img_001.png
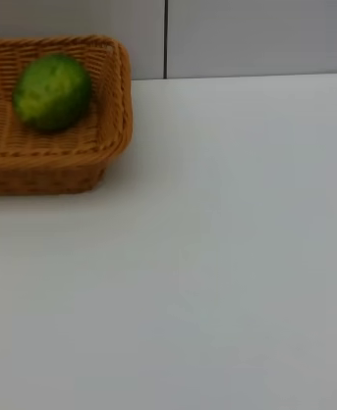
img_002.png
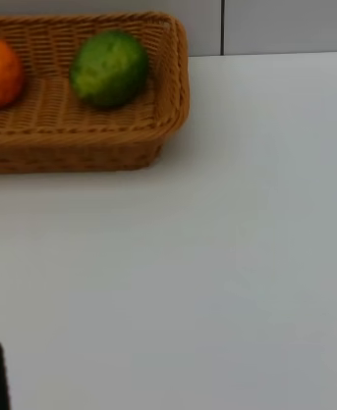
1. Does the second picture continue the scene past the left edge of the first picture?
yes
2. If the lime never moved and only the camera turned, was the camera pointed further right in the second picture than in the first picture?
no
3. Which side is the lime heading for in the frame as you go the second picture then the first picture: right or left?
left
